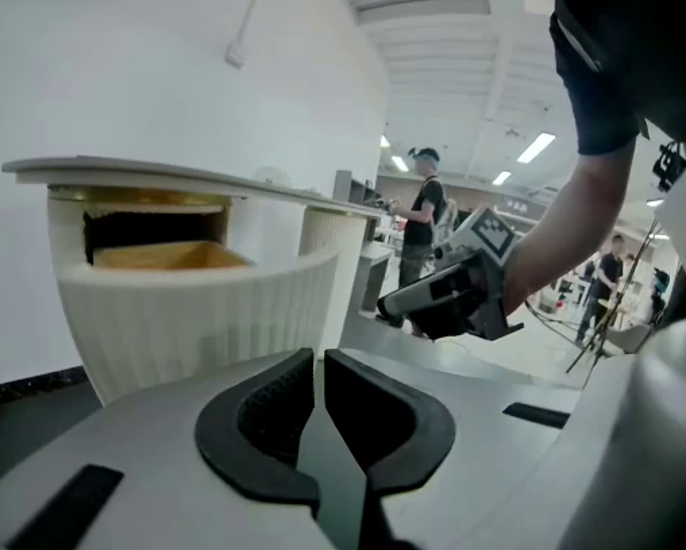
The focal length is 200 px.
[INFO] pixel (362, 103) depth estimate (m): 1.545
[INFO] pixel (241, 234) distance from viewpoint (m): 0.971
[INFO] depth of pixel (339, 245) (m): 0.866
